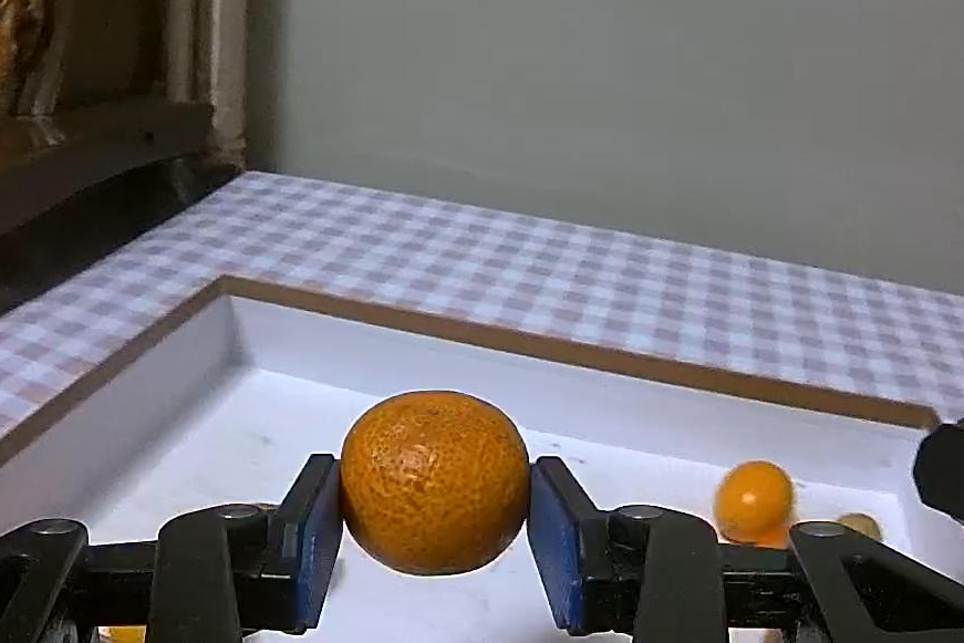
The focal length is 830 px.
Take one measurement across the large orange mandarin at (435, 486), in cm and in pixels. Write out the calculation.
Real size ~ 3.4 cm
Edge pixels: (435, 391), (435, 576)
Size in pixels = 576 - 391 = 185 px
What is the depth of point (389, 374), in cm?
36.1
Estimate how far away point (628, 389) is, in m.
0.33
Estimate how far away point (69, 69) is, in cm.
56.2
